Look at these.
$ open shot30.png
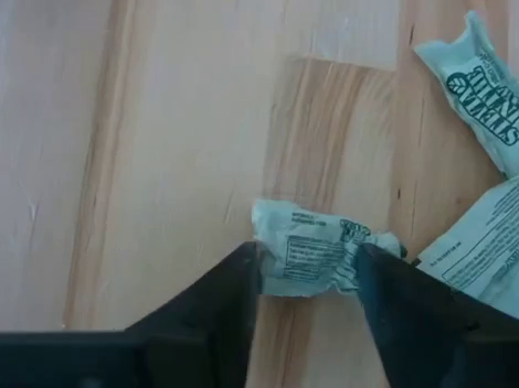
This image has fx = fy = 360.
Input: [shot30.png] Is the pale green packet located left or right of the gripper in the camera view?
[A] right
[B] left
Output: [A] right
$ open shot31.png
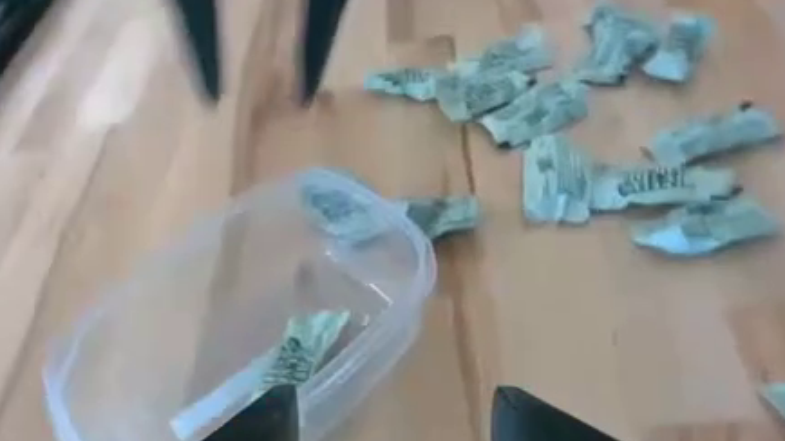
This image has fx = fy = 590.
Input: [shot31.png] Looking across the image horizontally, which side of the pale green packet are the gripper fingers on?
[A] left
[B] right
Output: [A] left
